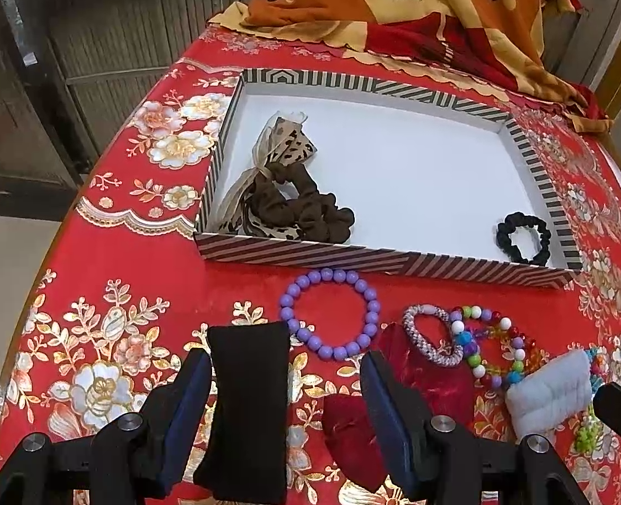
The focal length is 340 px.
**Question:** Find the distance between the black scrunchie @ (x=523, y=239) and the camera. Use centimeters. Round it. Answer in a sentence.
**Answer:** Looking through the camera, the black scrunchie @ (x=523, y=239) is about 29 centimeters away.

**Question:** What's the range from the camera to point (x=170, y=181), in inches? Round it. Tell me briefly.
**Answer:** Point (x=170, y=181) appears at a camera distance of 11 inches.

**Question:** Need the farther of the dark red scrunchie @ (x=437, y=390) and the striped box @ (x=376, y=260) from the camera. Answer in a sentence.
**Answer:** When the dark red scrunchie @ (x=437, y=390) and the striped box @ (x=376, y=260) are compared by camera distance, the farther is the striped box.

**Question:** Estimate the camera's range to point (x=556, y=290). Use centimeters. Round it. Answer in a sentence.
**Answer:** The estimated depth of point (x=556, y=290) from the camera is 27 centimeters.

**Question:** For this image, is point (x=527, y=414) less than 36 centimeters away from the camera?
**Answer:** Yes

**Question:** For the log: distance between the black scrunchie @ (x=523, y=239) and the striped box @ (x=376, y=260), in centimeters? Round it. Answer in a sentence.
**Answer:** Taking depth into account, the black scrunchie @ (x=523, y=239) and the striped box @ (x=376, y=260) are 18 centimeters apart.

